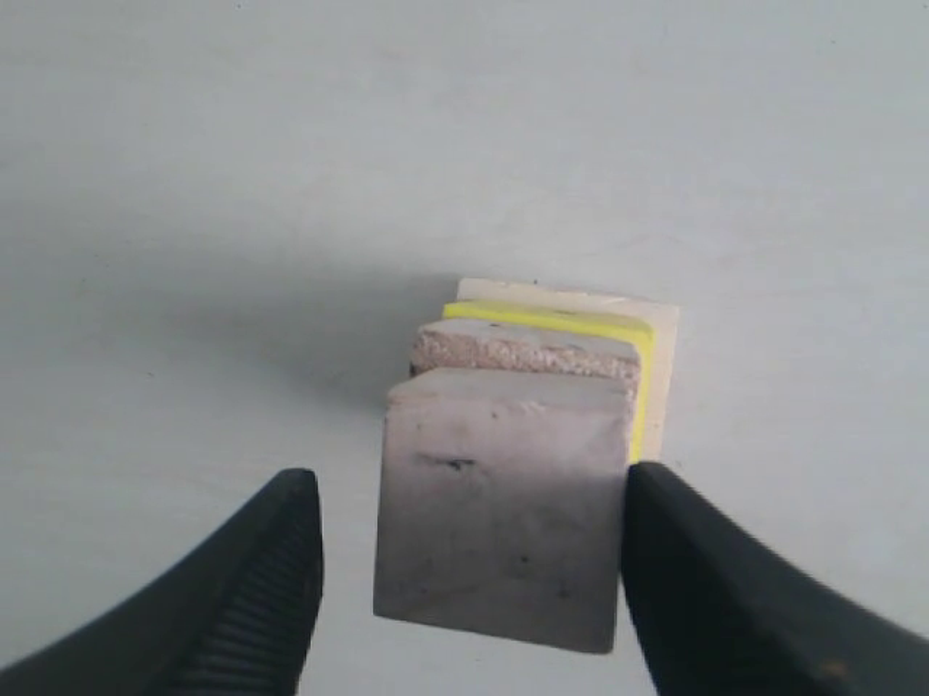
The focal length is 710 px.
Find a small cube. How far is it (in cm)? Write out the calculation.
Location: (504, 464)
Endpoints: (381, 500), (620, 516)
Apparent span = √((620 - 381)² + (516 - 500)²) = 240 px
Actual span ≈ 3.8 cm
Depth = focal length × actual span / apparent span = 710 × 3.8 / 240 = 11.2 cm
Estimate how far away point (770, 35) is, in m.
0.313
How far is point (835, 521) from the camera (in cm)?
31.6
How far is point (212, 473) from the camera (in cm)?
38.7
